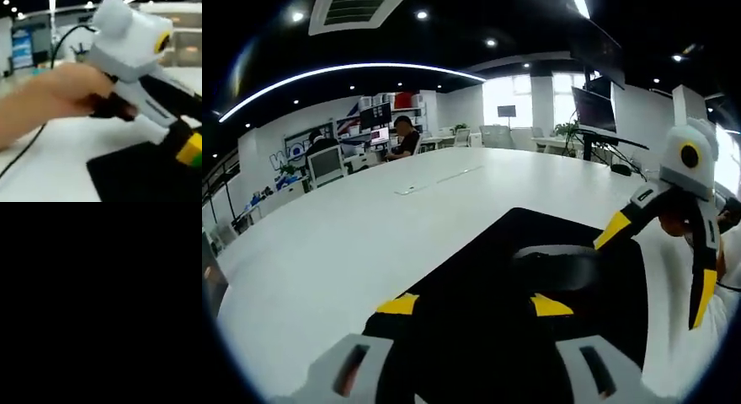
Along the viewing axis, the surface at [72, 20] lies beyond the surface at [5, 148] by 687.9 centimetres.
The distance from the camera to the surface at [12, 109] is 24.7 centimetres.
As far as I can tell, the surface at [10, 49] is 688.6 centimetres from the camera.
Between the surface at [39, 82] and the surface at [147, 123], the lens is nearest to the surface at [147, 123].
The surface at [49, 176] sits 21.0 centimetres from the camera.
